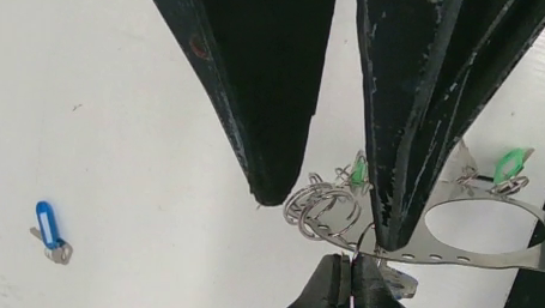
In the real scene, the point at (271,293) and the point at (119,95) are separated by 22 cm, point to point.
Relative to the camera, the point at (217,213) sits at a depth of 46 cm.
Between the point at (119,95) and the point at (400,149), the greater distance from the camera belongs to the point at (119,95).
